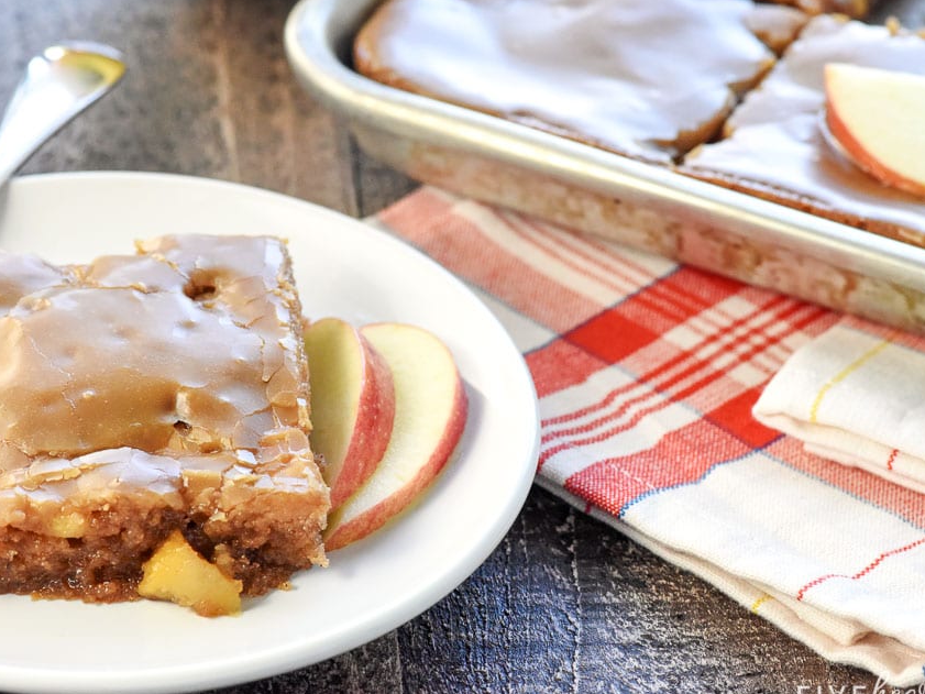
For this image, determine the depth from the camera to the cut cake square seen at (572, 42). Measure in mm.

It's roughly 452 mm from the lens.

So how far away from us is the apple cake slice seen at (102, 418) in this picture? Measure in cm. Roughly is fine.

34 cm, roughly.

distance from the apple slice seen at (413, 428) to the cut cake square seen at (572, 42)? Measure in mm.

122 mm

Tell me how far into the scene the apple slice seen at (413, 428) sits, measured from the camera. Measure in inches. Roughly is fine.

It's about 14 in away.

